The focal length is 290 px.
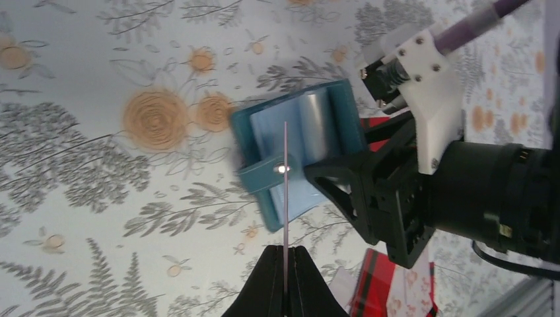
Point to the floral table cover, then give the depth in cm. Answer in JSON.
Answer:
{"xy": [99, 198], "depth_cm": 17.4}

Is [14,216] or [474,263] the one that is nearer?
[14,216]

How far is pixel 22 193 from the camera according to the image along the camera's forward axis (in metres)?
0.154

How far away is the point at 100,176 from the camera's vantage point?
0.570 feet

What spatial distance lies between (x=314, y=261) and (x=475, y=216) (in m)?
0.156

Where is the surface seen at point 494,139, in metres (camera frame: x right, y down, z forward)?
(0.359, -0.031, 0.475)

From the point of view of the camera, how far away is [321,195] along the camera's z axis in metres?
0.258

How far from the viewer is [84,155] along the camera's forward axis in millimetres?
169

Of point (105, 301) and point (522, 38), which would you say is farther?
point (522, 38)

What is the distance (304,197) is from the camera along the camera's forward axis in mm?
250

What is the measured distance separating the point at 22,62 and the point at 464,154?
24.8cm

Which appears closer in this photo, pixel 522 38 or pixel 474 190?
pixel 474 190

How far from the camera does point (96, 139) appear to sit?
6.78 inches

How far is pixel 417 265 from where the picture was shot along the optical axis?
355 millimetres

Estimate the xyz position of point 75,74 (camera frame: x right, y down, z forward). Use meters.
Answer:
(-0.121, -0.049, 0.166)

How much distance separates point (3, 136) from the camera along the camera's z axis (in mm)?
150

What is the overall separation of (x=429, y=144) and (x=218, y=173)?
14.2 cm

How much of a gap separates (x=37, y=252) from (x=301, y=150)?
18.2 centimetres
